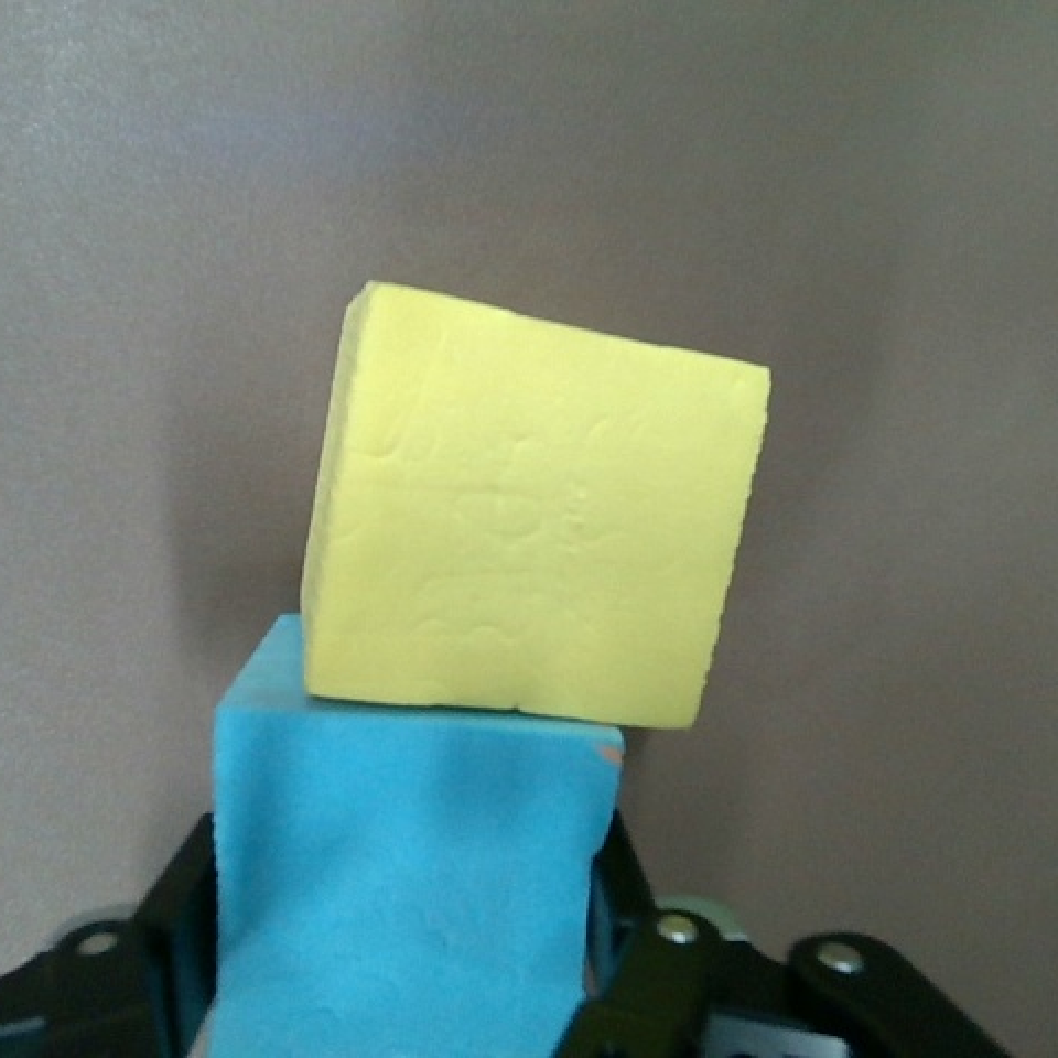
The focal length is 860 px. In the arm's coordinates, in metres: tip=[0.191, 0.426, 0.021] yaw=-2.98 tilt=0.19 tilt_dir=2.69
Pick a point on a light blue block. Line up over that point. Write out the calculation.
Light blue block: pixel (411, 893)
Spot straight below the gripper: (411, 843)
Gap right in the picture ~ -0.004 m
Gap up in the picture ~ 0.013 m (as if seen from straight overhead; perspective puts the point's pixel below the landing spot)
Picture right, in the arm's axes = (cos(yaw), sin(yaw)) = (cos(-2.98), sin(-2.98)) = (-0.987, -0.161)
Picture up, in the arm's axes = (-sin(yaw), cos(yaw)) = (0.161, -0.987)
Move = gap right * picture right + gap up * picture up = -0.004 * (-0.987, -0.161) + 0.013 * (0.161, -0.987) = (0.006, -0.012) m
New position = tip + move = (0.191, 0.426) + (0.006, -0.012) = (0.197, 0.414) m
Distance to move = sqrt(0.006**2 + (-0.012)**2) = 0.013 m
Lined up before moving (within 0.02 m)? 0.013 < 0.02, so yes
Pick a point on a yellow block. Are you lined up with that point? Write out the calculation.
Yellow block: pixel (527, 527)
Spot straight below the gripper: (411, 843)
Gap right in the picture ~ 0.015 m
Gap up in the picture ~ 0.067 m
Picture right, in the arm's axes = (cos(yaw), sin(yaw)) = (cos(-2.98), sin(-2.98)) = (-0.987, -0.161)
Picture up, in the arm's axes = (-sin(yaw), cos(yaw)) = (0.161, -0.987)
Move = gap right * picture right + gap up * picture up = 0.015 * (-0.987, -0.161) + 0.067 * (0.161, -0.987) = (-0.004, -0.069) m
New position = tip + move = (0.191, 0.426) + (-0.004, -0.069) = (0.187, 0.357) m
Distance to move = sqrt((-0.004)**2 + (-0.069)**2) = 0.069 m
Lined up (within 0.02 m)? 0.069 >= 0.02, so no
